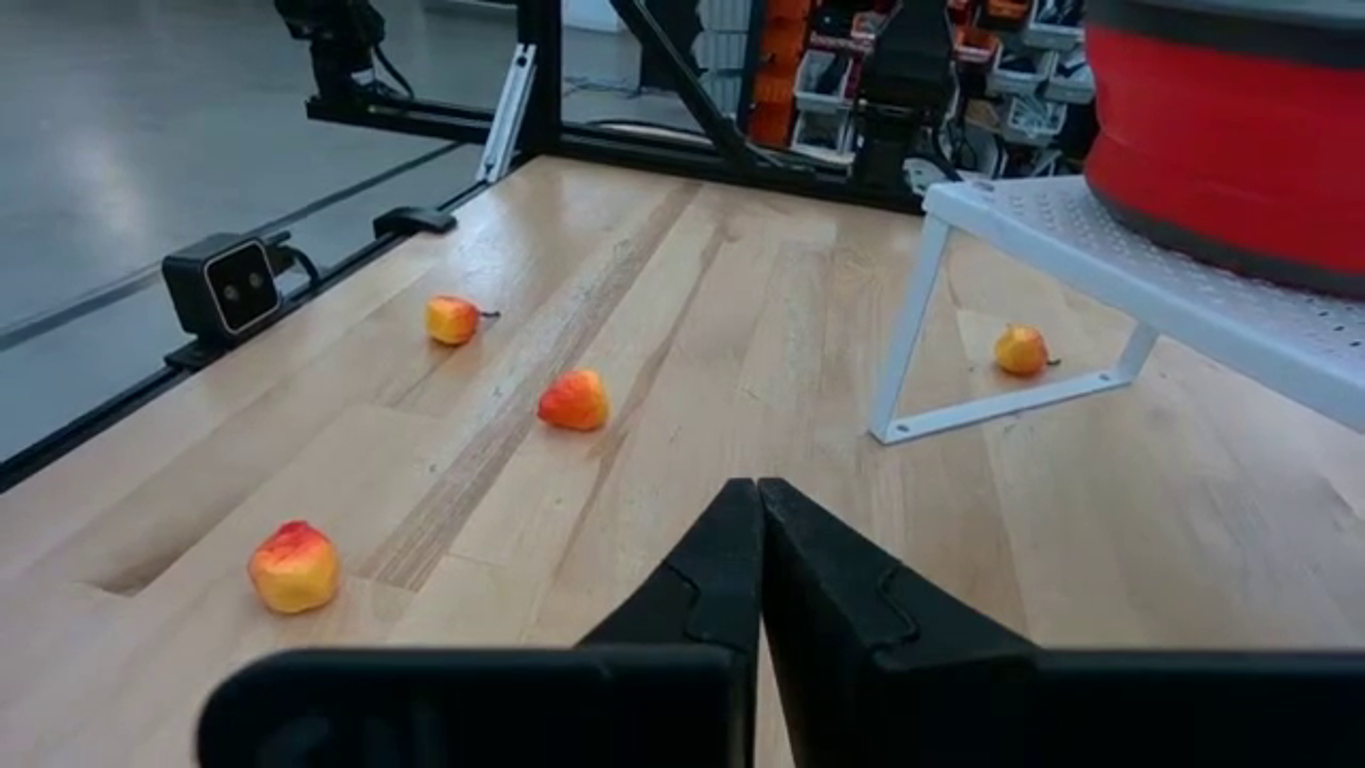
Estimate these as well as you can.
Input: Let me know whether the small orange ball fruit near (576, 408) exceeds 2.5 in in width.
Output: no
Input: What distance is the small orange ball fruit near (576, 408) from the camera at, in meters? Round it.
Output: 0.35 m
